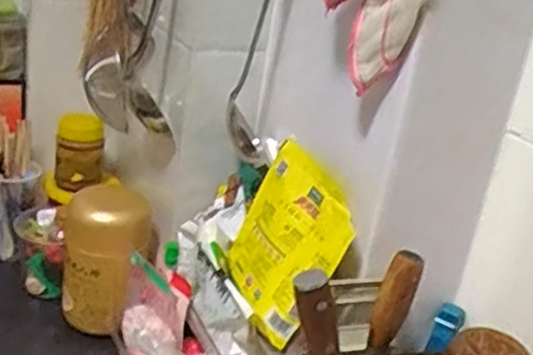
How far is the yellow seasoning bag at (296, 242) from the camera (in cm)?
73.3
